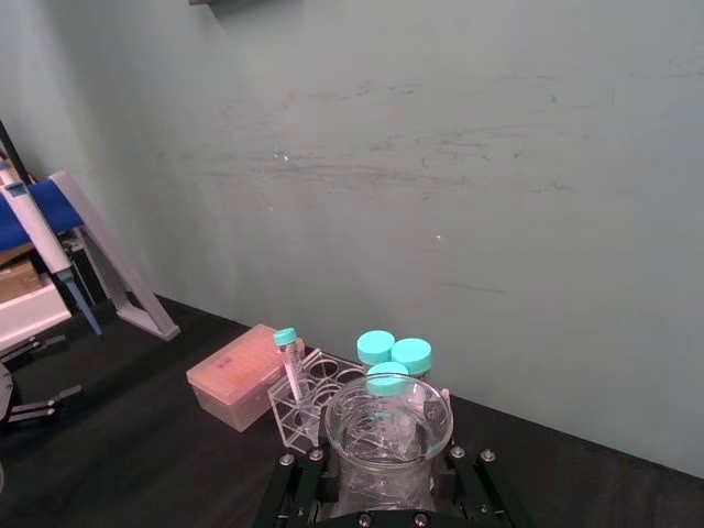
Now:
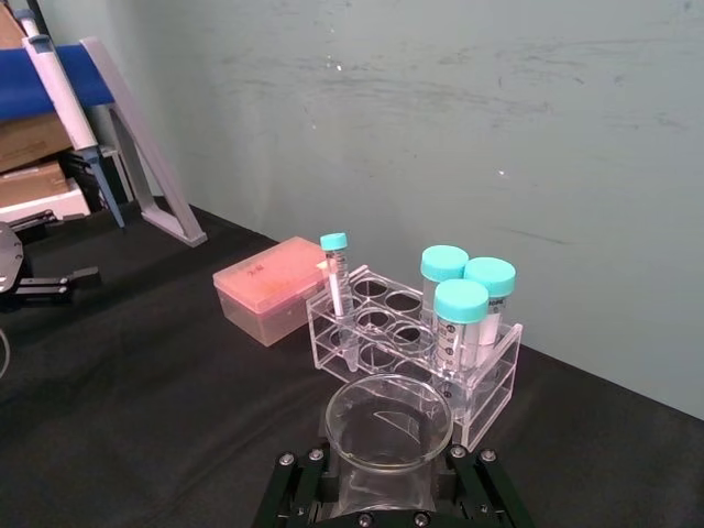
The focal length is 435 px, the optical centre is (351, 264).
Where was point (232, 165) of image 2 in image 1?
[200, 247]
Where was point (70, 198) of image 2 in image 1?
[45, 295]
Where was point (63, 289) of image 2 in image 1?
[51, 411]
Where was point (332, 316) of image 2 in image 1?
[291, 401]
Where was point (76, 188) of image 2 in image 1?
[49, 283]
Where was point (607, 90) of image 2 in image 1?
[509, 164]
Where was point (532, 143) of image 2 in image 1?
[459, 210]
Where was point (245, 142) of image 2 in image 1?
[210, 226]
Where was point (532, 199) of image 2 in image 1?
[468, 257]
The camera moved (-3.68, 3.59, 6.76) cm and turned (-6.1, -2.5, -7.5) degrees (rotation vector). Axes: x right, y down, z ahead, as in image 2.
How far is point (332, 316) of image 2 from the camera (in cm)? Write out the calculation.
Same point in image 1: (291, 401)
Lens distortion: small
With the camera's turn undone = (291, 401) rotated by (6.1, 2.5, 7.5) degrees = (298, 344)
Disparity in x = 298 − 332 = -34 px
Pixels from centre = 298 − 351 = -53 px
Depth = (focal length × move right − pixels from centre × move ahead) ÷ disparity = (435 × (-3.68) − (-53) × 6.76) ÷ (-34) = (-1600.8 − (-358.28)) ÷ (-34) = -1242.52 ÷ (-34) = 36.5 cm
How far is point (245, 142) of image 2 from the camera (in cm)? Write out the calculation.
Same point in image 1: (210, 226)
Lens distortion: small
With the camera's turn undone = (210, 226) rotated by (6.1, 2.5, 7.5) degrees = (238, 163)
Disparity in y = 163 − 142 = 21 px
Pixels from centre = 163 − 264 = -101 px
Depth = (focal length × move down − pixels from centre × move ahead) ÷ disparity = (435 × 3.59 − (-101) × 6.76) ÷ 21 = (1561.65 − (-682.76)) ÷ 21 = 2244.41 ÷ 21 = 106.9 cm
